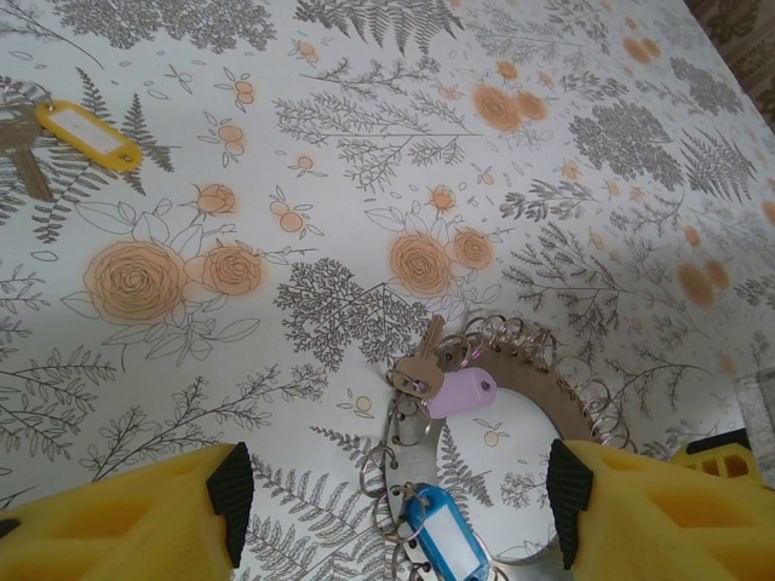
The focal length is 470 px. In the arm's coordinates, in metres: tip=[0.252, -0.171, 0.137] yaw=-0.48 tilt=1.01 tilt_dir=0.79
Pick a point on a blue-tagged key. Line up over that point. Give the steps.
Blue-tagged key: pixel (446, 539)
Where the gripper would land: (273, 506)
Error right in the image ≈ 0.076 m
Error up in the image ≈ -0.012 m
Image right, in the arm's axes = (cos(yaw), sin(yaw)) = (cos(-0.48), sin(-0.48)) = (0.887, -0.462)
Image up, in the arm's axes = (-sin(yaw), cos(yaw)) = (0.462, 0.887)
Move = error right × image right + error up × image up = 0.076 × (0.887, -0.462) + (-0.012) × (0.462, 0.887) = (0.062, -0.046) m
New position = tip + move = (0.252, -0.171) + (0.062, -0.046) = (0.314, -0.217) m
Length of the move = √(0.062² + (-0.046)²) = 0.077 m
Already lined up (within 0.02 m)? 0.077 ≥ 0.02, so no
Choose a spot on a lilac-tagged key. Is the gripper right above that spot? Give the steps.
Lilac-tagged key: pixel (458, 393)
Where the gripper would land: (273, 506)
Error right in the image ≈ 0.089 m
Error up in the image ≈ 0.056 m
Image right, in the arm's axes = (cos(yaw), sin(yaw)) = (cos(-0.48), sin(-0.48)) = (0.887, -0.462)
Image up, in the arm's axes = (-sin(yaw), cos(yaw)) = (0.462, 0.887)
Move = error right × image right + error up × image up = 0.089 × (0.887, -0.462) + 0.056 × (0.462, 0.887) = (0.105, 0.009) m
New position = tip + move = (0.252, -0.171) + (0.105, 0.009) = (0.357, -0.162) m
Length of the move = √(0.105² + 0.009²) = 0.105 m
Lined up (within 0.02 m)? 0.105 ≥ 0.02, so no
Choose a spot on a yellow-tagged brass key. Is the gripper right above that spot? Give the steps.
Yellow-tagged brass key: pixel (87, 131)
Where the gripper would land: (273, 506)
Error right in the image ≈ -0.107 m
Error up in the image ≈ 0.160 m
Image right, in the arm's axes = (cos(yaw), sin(yaw)) = (cos(-0.48), sin(-0.48)) = (0.887, -0.462)
Image up, in the arm's axes = (-sin(yaw), cos(yaw)) = (0.462, 0.887)
Move = error right × image right + error up × image up = -0.107 × (0.887, -0.462) + 0.160 × (0.462, 0.887) = (-0.021, 0.191) m
New position = tip + move = (0.252, -0.171) + (-0.021, 0.191) = (0.231, 0.020) m
Length of the move = √((-0.021)² + 0.191²) = 0.192 m
Lined up (within 0.02 m)? 0.192 ≥ 0.02, so no
